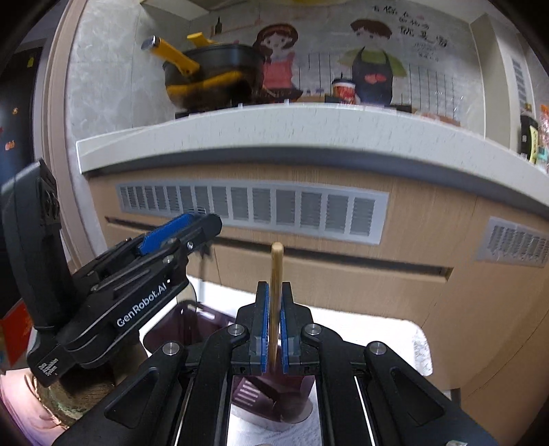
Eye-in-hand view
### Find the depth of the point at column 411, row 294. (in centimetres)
~30.4 cm

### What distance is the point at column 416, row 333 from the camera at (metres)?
~0.295 m

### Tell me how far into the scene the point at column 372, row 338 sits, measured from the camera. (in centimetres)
~29.6 cm

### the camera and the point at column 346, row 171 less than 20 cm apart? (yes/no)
no

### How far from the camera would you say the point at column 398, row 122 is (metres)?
~0.188 m

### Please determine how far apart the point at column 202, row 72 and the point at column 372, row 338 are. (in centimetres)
~67.4 cm

